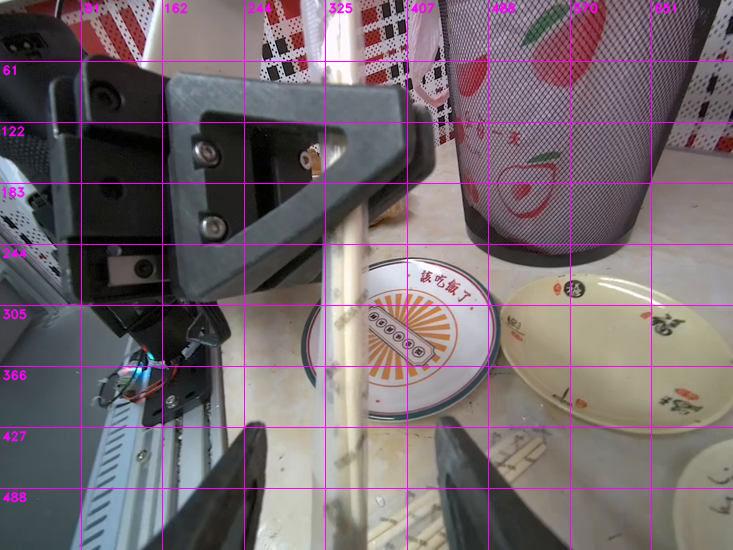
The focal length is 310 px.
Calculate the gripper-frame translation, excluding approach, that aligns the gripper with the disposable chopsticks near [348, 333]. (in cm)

left by 0 centimeters / up by 4 centimeters

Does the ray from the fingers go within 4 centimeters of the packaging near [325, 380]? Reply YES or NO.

YES

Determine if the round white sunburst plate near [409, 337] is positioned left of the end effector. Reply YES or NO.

NO

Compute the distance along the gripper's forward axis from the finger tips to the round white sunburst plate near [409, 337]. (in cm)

20 centimeters

